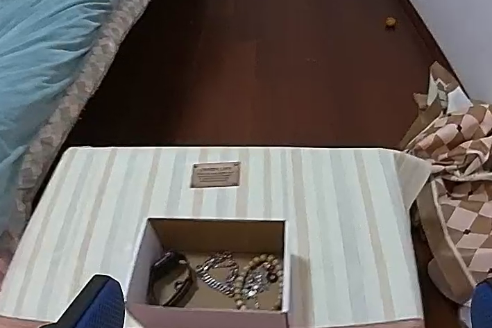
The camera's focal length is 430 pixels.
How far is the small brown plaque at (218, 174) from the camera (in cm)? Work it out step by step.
Physical size ≈ 7.5 cm
Endpoints: (192, 176), (239, 173)
Size in the image = √((239 - 192)² + (176 - 173)²) = 47 px
Depth = focal length × physical size / size in the image = 430 × 7.5 / 47 = 68.6 cm
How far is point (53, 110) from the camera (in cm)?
75.9
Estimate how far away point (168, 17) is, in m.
2.04
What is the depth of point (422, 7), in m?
1.78
